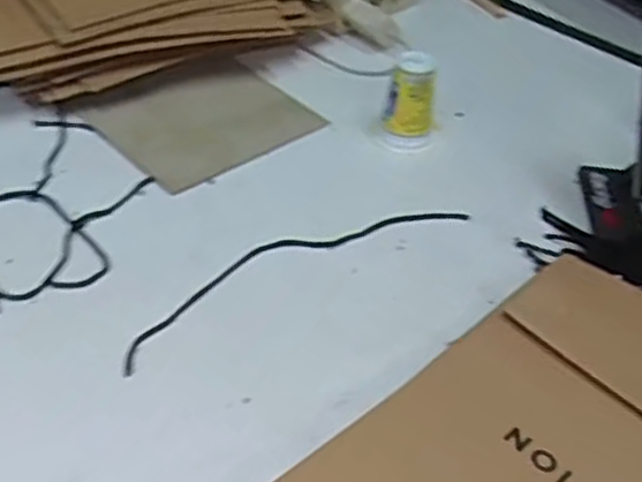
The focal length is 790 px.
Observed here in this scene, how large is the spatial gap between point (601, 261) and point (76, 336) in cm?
46.1

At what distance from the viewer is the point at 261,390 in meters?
0.592

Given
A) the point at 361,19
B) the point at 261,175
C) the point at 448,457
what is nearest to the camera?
the point at 448,457

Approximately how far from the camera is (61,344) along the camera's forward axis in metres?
0.607

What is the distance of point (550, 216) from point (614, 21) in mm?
472

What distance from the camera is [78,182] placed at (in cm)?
75.4

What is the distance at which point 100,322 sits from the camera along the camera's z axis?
0.628 m

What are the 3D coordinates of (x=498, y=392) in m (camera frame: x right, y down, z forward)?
(0.129, 0.111, 0.576)

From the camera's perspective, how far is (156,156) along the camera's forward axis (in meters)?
0.801

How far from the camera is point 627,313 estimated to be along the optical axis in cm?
66.5

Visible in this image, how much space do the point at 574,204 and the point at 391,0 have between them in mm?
471

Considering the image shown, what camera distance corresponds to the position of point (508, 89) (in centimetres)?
103.0

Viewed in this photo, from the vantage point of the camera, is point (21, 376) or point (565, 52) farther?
point (565, 52)

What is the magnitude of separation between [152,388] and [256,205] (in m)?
0.233

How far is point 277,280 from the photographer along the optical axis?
672 millimetres

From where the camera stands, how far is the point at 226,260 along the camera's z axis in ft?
2.303

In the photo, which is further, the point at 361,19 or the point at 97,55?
the point at 361,19

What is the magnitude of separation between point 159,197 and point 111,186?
1.88 inches

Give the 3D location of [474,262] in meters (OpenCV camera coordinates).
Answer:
(0.139, 0.020, 0.728)

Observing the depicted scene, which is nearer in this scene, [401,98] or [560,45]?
[401,98]

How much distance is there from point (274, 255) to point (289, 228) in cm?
4.1

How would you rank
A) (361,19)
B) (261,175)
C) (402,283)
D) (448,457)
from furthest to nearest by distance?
(361,19), (261,175), (402,283), (448,457)

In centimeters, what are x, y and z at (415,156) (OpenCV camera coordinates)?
(9.7, -8.6, 83.2)
